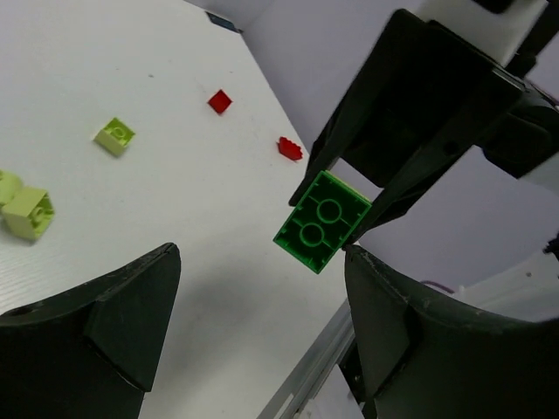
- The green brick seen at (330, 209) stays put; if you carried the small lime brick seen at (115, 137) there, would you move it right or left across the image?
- right
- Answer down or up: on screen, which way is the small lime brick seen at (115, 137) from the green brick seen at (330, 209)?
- up
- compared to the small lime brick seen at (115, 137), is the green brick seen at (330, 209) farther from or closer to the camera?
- closer
